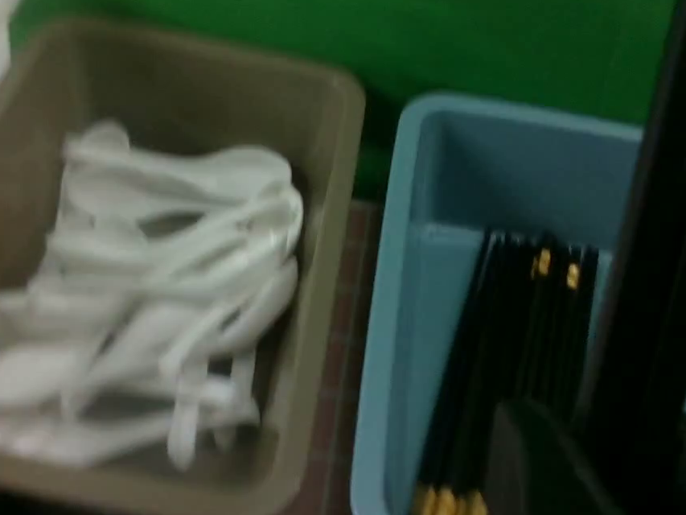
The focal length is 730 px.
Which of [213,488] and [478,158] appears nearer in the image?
[213,488]

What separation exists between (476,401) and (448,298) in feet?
0.251

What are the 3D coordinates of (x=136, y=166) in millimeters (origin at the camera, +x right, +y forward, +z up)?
(-126, 441, 56)

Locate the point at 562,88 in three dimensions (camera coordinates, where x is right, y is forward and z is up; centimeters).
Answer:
(13.7, 46.6, 10.6)

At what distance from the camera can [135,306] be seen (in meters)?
0.398

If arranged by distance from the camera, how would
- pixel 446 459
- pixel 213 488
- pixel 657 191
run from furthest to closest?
1. pixel 446 459
2. pixel 213 488
3. pixel 657 191

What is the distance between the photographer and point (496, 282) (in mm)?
471

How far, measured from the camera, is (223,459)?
347 millimetres

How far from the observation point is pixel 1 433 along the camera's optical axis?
0.324 m

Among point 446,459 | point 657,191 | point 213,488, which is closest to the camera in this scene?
point 657,191

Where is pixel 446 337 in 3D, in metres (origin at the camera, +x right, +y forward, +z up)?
(0.064, 0.452, -0.049)

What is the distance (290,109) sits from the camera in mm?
475

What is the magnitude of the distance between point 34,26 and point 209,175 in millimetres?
144

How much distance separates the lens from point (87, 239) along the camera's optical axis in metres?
0.405

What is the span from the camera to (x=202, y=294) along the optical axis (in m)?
0.398

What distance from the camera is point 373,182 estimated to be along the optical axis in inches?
19.88

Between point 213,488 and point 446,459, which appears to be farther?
point 446,459

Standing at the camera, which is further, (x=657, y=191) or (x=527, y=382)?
(x=527, y=382)

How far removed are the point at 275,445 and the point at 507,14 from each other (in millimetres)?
283

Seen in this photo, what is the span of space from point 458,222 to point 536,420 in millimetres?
407

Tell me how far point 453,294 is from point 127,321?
8.02 inches

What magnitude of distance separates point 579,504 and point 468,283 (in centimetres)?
40.0

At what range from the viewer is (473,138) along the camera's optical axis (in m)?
0.464
